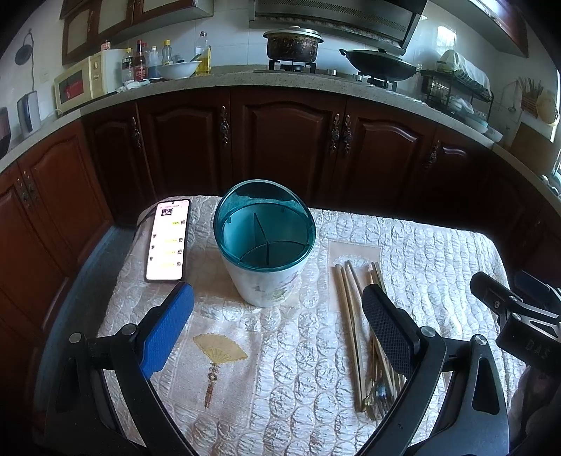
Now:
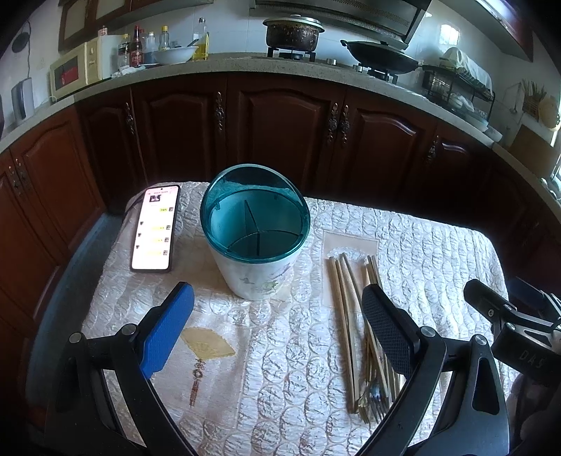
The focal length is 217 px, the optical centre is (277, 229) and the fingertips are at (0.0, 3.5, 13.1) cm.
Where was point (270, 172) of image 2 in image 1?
[277, 186]
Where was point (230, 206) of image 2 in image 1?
[240, 219]
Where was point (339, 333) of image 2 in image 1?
[345, 336]
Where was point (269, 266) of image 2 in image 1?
[279, 274]
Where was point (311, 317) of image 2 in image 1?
[318, 321]
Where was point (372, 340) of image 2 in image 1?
[377, 342]
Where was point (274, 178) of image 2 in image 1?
[280, 192]
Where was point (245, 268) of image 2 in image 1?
[256, 277]
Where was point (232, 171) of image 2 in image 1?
[242, 186]
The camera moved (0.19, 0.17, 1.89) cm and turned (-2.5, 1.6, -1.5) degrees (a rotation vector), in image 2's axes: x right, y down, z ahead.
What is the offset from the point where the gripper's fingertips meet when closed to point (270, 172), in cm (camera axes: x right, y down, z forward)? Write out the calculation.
Same point in image 1: (277, 186)
Lens distortion: small
With the camera's turn undone = (277, 186) rotated by (2.5, -1.6, 1.5) degrees = (272, 176)
Disparity in y = 176 - 172 = 4 px, too small to triangulate
Depth by eye ≈ 26.0 cm
Right of the camera ≈ -0.9 cm
Down from the camera ≈ -7.0 cm
Offset = (right, down, depth) - fingertips = (-0.9, -7.0, 26.0) - (0.0, 3.5, 13.1) = (-0.9, -10.5, 12.9) cm
Between the fingers? no
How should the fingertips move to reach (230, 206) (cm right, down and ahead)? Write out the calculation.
Same point in image 1: (240, 219)
Lens distortion: small
With the camera's turn undone = (240, 219) rotated by (2.5, -1.6, 1.5) degrees = (234, 208)
Disparity in x = 234 - 230 = 4 px, too small to triangulate
Depth by eye ≈ 26.6 cm
Right of the camera ≈ -5.9 cm
Down from the camera ≈ -3.0 cm
Offset = (right, down, depth) - fingertips = (-5.9, -3.0, 26.6) - (0.0, 3.5, 13.1) = (-5.9, -6.5, 13.5) cm
Between the fingers? no
